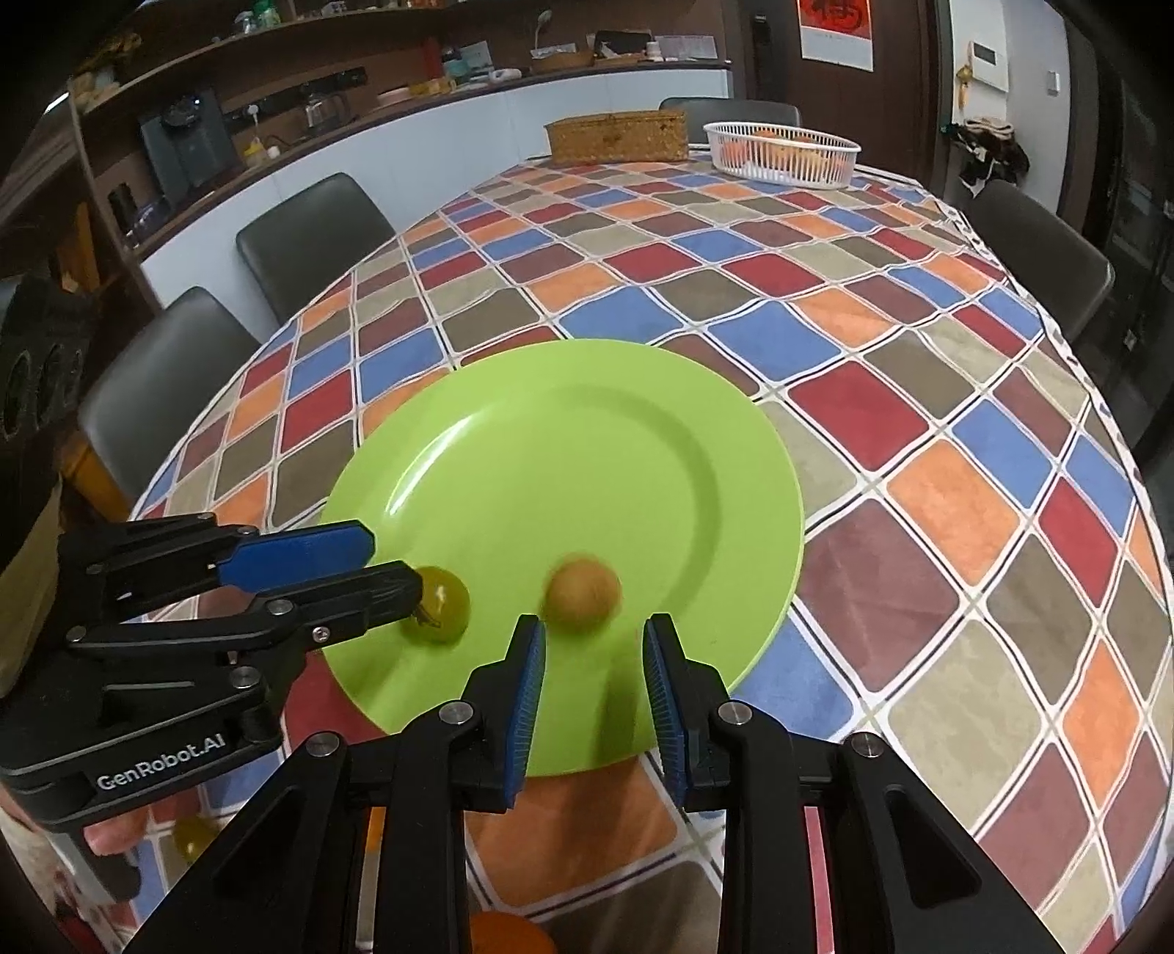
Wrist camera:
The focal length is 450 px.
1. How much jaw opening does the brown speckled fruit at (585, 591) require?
roughly 26 mm
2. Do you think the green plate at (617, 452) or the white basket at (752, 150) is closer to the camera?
the green plate
